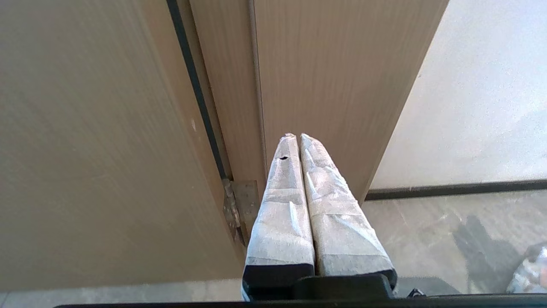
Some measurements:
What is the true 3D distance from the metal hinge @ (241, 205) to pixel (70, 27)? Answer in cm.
Around 41.0cm.

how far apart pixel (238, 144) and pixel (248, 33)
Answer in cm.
Around 17.5cm.

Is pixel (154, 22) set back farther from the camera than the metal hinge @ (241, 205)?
Nope.

